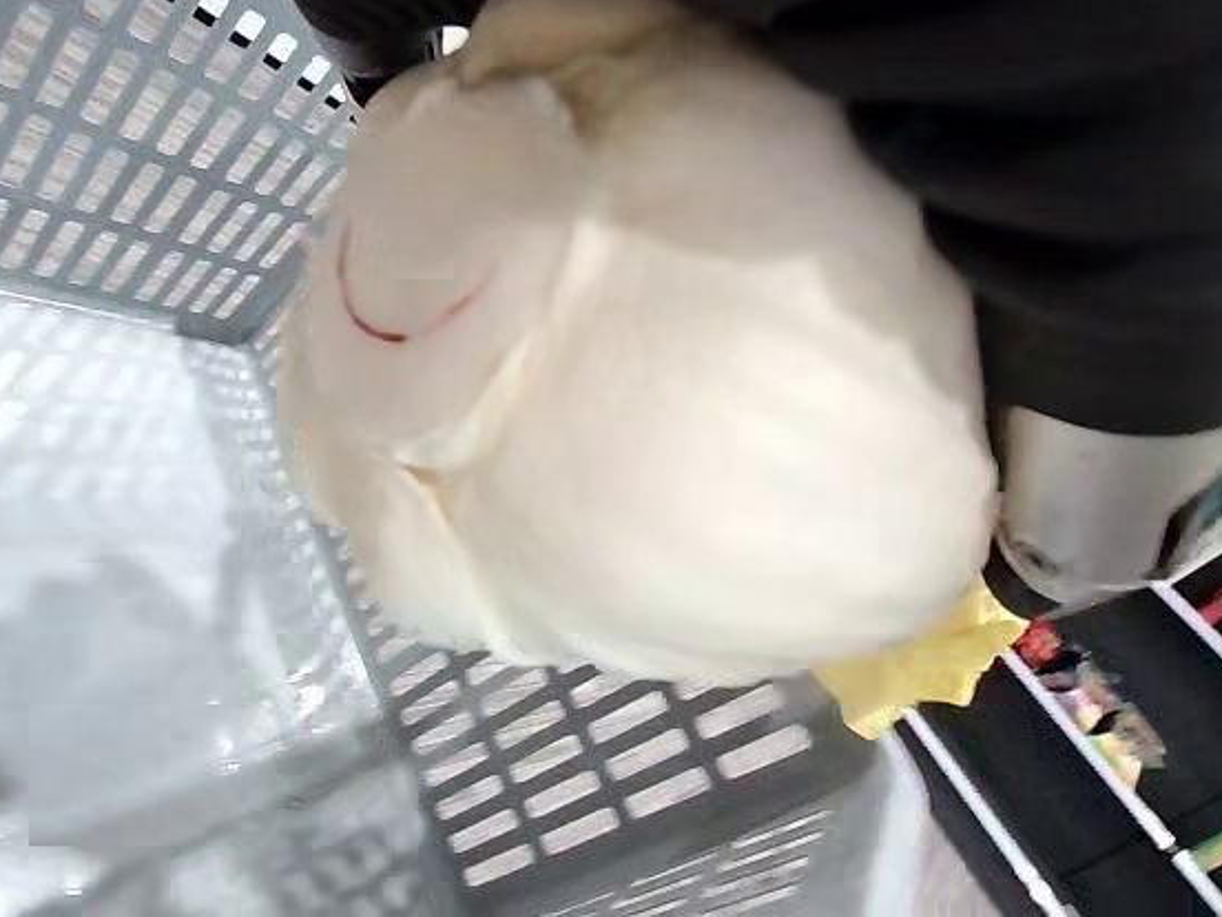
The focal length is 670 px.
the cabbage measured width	8.1 cm.
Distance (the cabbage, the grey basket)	27.2 cm.
